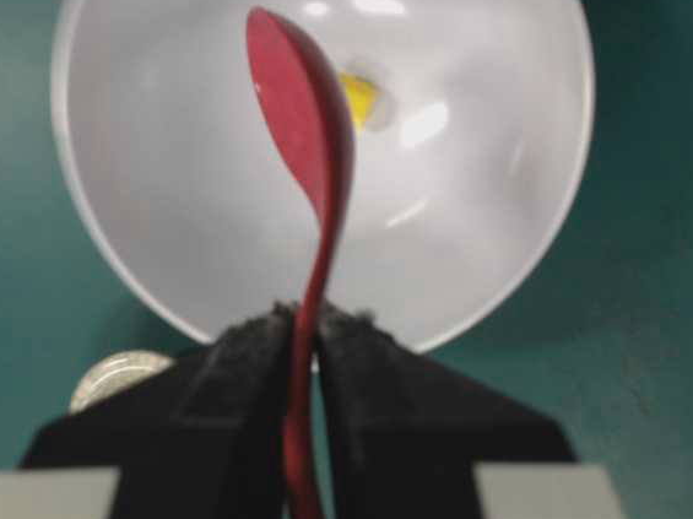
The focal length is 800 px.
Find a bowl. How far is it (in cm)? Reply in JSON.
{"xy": [131, 168], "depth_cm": 26.0}
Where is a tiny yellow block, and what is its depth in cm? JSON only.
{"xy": [359, 97], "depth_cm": 26.9}
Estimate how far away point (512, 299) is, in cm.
29.3
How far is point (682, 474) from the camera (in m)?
0.29
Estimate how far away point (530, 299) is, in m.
0.29
